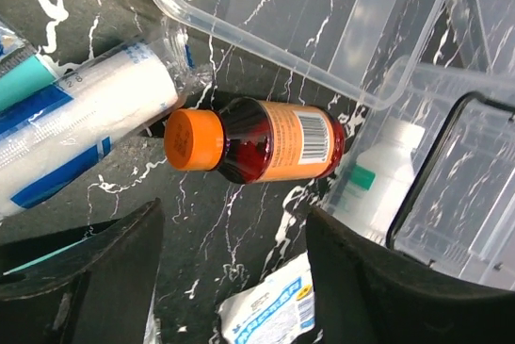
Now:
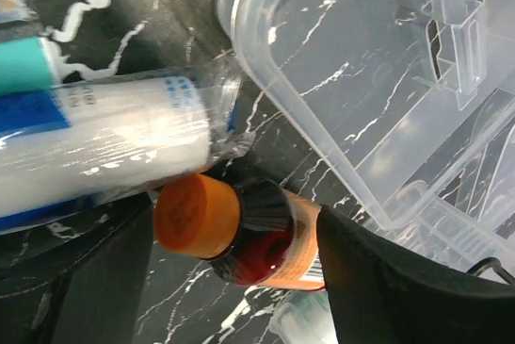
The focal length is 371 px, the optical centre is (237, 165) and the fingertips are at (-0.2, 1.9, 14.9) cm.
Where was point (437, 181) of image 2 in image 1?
[414, 50]
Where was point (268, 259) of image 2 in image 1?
[260, 154]
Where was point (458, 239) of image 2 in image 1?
[448, 92]
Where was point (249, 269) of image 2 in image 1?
[248, 166]
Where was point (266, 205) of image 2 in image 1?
[245, 117]
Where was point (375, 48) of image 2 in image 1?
out of view
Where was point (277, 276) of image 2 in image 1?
[275, 164]
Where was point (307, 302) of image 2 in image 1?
[343, 198]
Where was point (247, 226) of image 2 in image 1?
[233, 137]
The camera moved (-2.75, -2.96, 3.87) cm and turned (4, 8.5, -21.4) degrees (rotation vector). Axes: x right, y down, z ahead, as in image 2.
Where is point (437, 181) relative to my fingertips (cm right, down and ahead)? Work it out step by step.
In image 1: (414, 50)
Lens distortion: small
Without the rotation = (414, 50) rotated by (-4, -8.5, 21.4) degrees = (372, 140)
Disparity in x = 372 − 437 = -65 px
Pixels from centre = 372 − 237 = 135 px
Depth = (focal length × move right − pixels from centre × move ahead) ÷ disparity = (371 × (-2.75) − 135 × 3.87) ÷ (-65) = (-1020.25 − 522.45) ÷ (-65) = -1542.7 ÷ (-65) = 23.7 cm
Right of the camera = (x − centre x) × depth ÷ focal length = (437 − 237) × 23.7 ÷ 371 = 12.8 cm
Down from the camera = (y − centre y) × depth ÷ focal length = (181 − 165) × 23.7 ÷ 371 = 1.0 cm
Offset = (right, down, depth) − fingertips = (12.8, 1.0, 23.7) − (-0.2, 1.9, 14.9) = (13.0, -0.9, 8.8) cm
If I closed now, would that point be between the fingertips? no
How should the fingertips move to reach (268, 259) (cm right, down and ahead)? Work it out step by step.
In image 1: (260, 154)
Lens distortion: small
Without the rotation = (260, 154) rotated by (-4, -8.5, 21.4) degrees = (204, 178)
Disparity in y = 178 − 259 = -81 px
Pixels from centre = 178 − 165 = 13 px
Depth = (focal length × move down − pixels from centre × move ahead) ÷ disparity = (371 × (-2.96) − 13 × 3.87) ÷ (-81) = (-1098.16 − 50.31) ÷ (-81) = -1148.47 ÷ (-81) = 14.2 cm
Right of the camera = (x − centre x) × depth ÷ focal length = (268 − 237) × 14.2 ÷ 371 = 1.2 cm
Down from the camera = (y − centre y) × depth ÷ focal length = (259 − 165) × 14.2 ÷ 371 = 3.6 cm
Offset = (right, down, depth) − fingertips = (1.2, 3.6, 14.2) − (-0.2, 1.9, 14.9) = (1.4, 1.7, -0.7) cm
If I closed now, would that point be between the fingertips? yes
